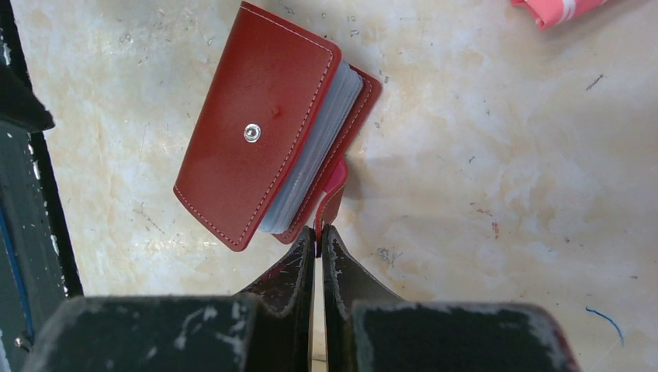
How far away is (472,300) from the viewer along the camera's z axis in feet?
0.548

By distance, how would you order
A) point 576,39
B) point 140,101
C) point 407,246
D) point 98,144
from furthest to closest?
point 98,144 → point 140,101 → point 407,246 → point 576,39

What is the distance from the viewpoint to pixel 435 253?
170 millimetres

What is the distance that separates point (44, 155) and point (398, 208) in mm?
291

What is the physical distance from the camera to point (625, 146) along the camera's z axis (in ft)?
0.440

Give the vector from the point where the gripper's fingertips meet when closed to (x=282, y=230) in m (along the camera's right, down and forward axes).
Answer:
(-0.021, 0.002, 0.028)

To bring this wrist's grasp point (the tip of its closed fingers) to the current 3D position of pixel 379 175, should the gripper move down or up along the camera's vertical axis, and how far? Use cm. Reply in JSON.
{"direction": "up", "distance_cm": 2.7}

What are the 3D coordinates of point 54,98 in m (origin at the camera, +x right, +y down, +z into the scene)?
(-0.211, -0.069, 0.255)

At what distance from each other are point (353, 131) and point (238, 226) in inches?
2.91

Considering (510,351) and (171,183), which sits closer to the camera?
(510,351)

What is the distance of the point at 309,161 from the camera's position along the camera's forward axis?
163mm

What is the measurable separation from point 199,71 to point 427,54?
0.134 meters

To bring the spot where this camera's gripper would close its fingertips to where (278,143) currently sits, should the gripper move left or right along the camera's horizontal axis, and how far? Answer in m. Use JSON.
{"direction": "left", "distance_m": 0.019}

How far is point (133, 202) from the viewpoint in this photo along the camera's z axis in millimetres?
243

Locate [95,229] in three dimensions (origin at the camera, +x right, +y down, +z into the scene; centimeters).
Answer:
(-18.5, 3.3, 26.4)

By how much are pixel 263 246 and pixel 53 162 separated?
7.87 inches

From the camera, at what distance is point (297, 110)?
0.147m

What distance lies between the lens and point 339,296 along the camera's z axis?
76mm

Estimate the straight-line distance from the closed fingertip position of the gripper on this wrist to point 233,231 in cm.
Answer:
4.2

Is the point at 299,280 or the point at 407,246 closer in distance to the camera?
the point at 299,280

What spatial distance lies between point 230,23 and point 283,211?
113mm

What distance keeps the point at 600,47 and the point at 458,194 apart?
0.262 feet

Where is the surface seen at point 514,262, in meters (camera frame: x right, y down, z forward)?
(0.087, 0.035, 0.157)

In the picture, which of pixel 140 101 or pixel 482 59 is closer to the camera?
pixel 482 59

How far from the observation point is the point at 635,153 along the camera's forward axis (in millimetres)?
134

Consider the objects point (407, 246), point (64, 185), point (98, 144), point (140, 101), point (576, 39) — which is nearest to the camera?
point (576, 39)

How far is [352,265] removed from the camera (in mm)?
100
